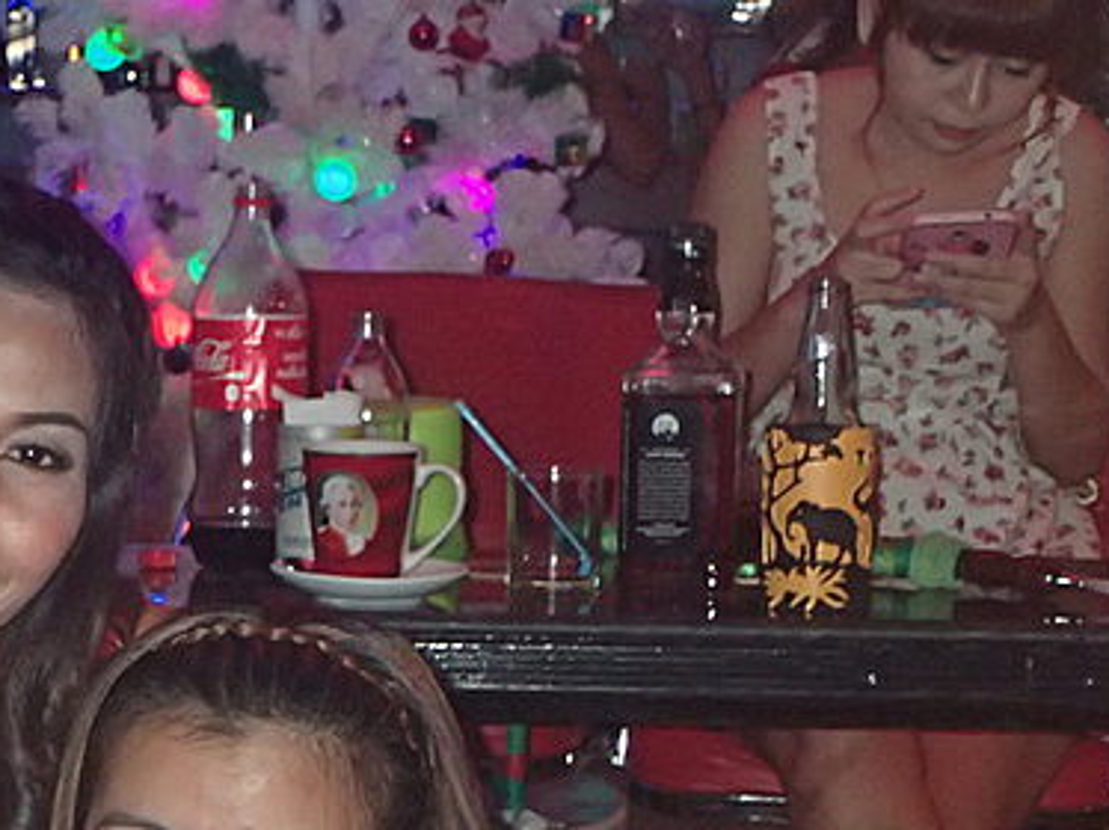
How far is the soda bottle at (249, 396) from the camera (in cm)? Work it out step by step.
Opposite edges: (249, 178), (249, 567)
True size ~ 29.7 cm
Size in the image = 567 - 178 = 389 px
Focal length ~ 3900 px
Distance from the camera = focal length * true size / size in the image = 3900 * 29.7 / 389 = 297.8 cm
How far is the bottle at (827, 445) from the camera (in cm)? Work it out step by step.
Opposite edges: (818, 275), (818, 615)
True size ~ 24.0 cm
Size in the image = 615 - 275 = 340 px
Distance from the camera = focal length * true size / size in the image = 3900 * 24.0 / 340 = 275.3 cm
